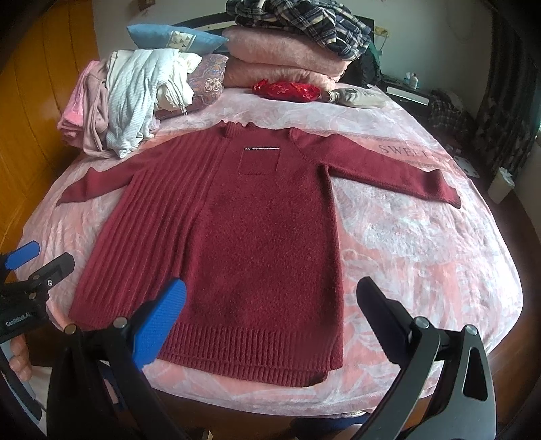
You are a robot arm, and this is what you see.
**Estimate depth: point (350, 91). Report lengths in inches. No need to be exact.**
About 28 in

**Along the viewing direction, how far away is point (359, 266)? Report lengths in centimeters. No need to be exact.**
About 29 cm

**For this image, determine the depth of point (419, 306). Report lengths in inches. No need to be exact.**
About 10 in

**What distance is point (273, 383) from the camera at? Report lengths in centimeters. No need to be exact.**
About 20 cm

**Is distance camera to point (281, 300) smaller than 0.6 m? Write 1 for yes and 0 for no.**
1

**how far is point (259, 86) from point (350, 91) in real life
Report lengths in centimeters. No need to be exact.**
About 41 cm

